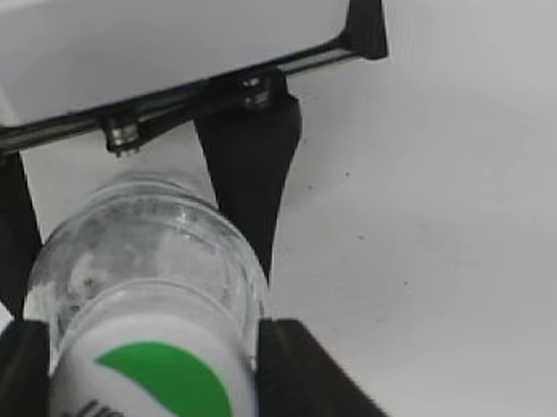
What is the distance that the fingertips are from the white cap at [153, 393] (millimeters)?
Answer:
10
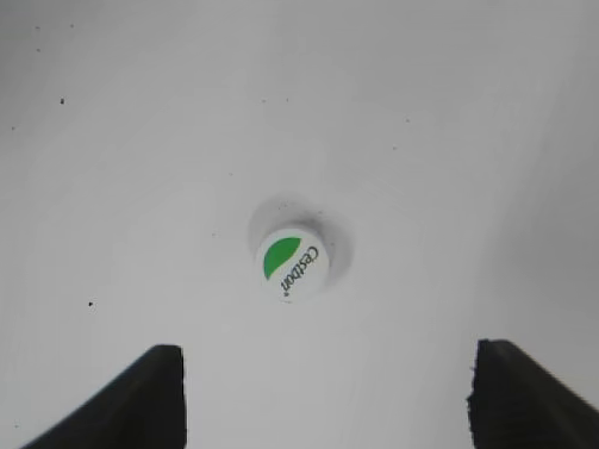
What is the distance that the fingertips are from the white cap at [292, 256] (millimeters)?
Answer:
118
